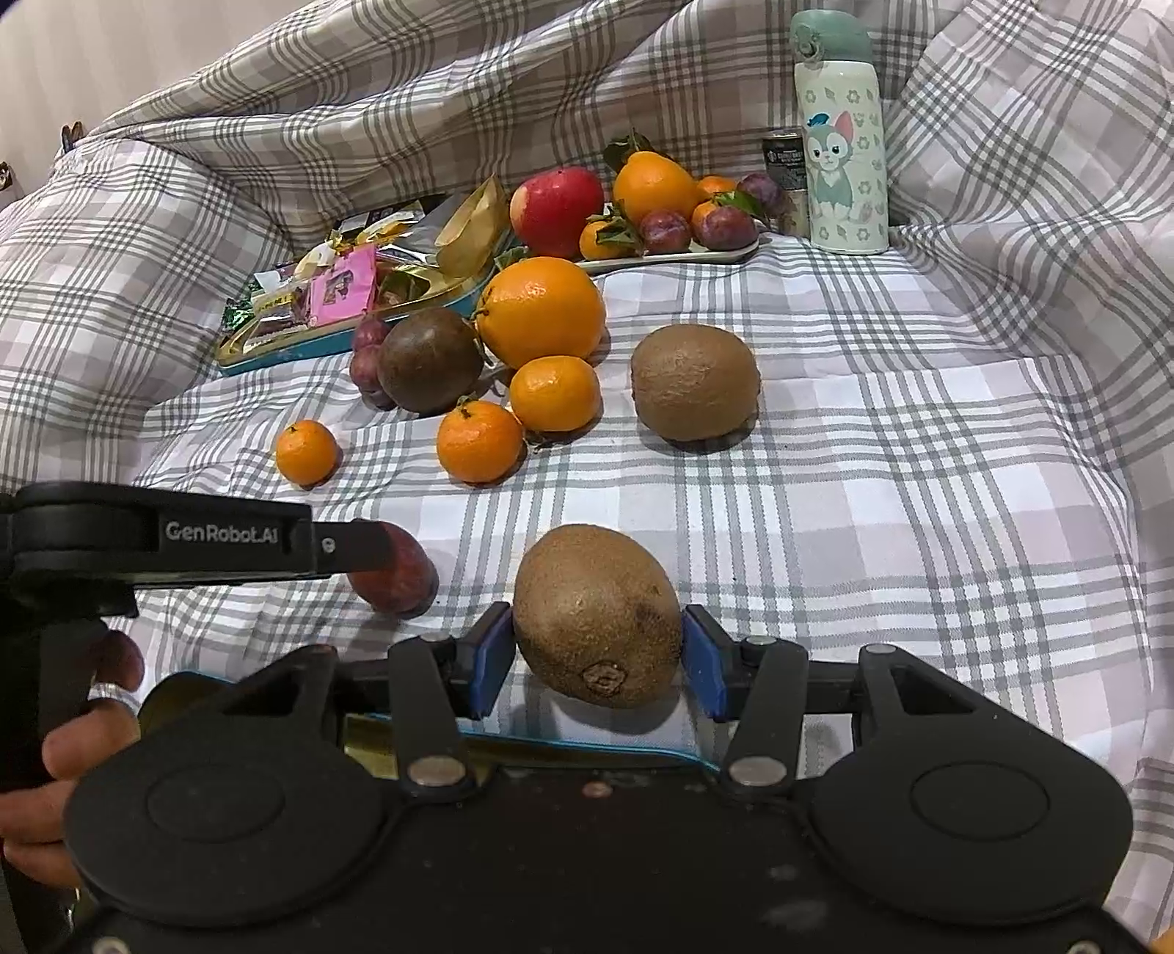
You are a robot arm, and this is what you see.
Question: Moving your eyes upward from the bottom of the picture, which do you hit first: the plum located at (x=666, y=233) or the kiwi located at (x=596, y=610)? Answer in JSON.
Answer: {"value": "the kiwi"}

Question: To focus on the kiwi instead of the tangerine located at (x=552, y=392), should a photographer set the lens nearer or farther? Answer in JSON.
Answer: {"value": "nearer"}

